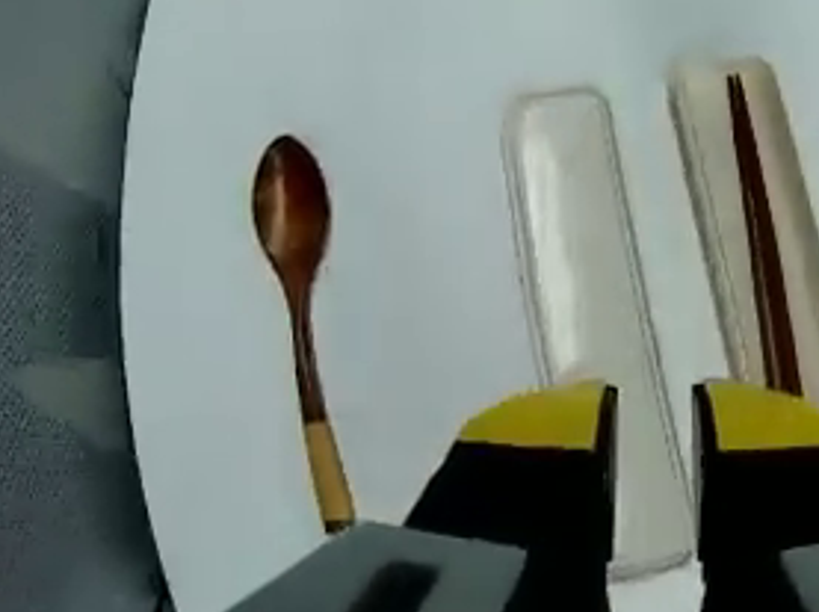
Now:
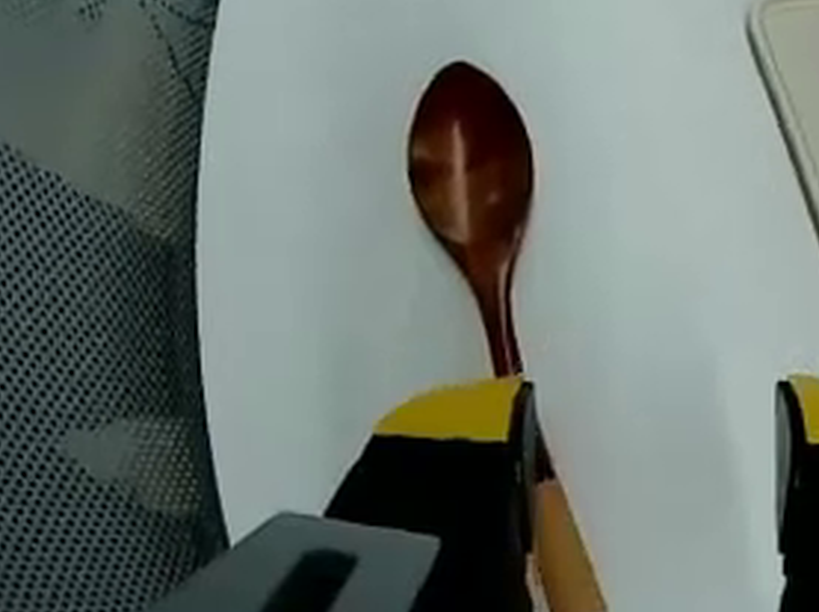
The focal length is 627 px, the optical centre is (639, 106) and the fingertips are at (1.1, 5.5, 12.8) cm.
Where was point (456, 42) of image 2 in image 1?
[293, 110]
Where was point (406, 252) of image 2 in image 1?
[250, 262]
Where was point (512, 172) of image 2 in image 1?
[313, 228]
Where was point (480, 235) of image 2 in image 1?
[290, 265]
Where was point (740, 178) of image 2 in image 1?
[472, 239]
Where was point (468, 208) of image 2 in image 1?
[285, 243]
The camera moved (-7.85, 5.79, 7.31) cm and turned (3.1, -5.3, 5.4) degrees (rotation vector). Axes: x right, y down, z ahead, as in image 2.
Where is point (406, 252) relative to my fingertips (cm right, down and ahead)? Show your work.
In image 1: (250, 262)
Lens distortion: too large to triangulate
Depth by eye ≈ 18.7 cm
Right of the camera ≈ -7.5 cm
Down from the camera ≈ 4.7 cm
From the fingertips = (right, down, depth) − fingertips = (-7.5, 4.7, 18.7) − (1.1, 5.5, 12.8) = (-8.6, -0.8, 5.9) cm
Would the fingertips close on that exact spot? no
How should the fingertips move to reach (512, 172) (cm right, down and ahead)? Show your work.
In image 1: (313, 228)
Lens distortion: too large to triangulate
Depth by eye ≈ 19.3 cm
Right of the camera = (x − centre x) × depth / focal length = (512 − 639) × 19.3 / 627 = -3.9 cm
Down from the camera = (y − centre y) × depth / focal length = (172 − 106) × 19.3 / 627 = 2.0 cm
From the fingertips = (right, down, depth) − fingertips = (-3.9, 2.0, 19.3) − (1.1, 5.5, 12.8) = (-5.0, -3.5, 6.5) cm
Would the fingertips close on that exact spot? no
